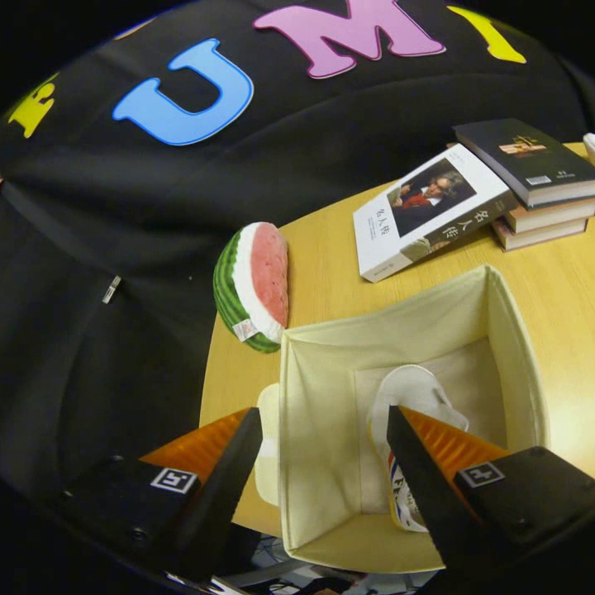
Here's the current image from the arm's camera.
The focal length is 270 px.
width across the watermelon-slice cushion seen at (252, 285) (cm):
14
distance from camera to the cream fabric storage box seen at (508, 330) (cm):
18
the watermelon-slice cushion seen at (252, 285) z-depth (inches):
18
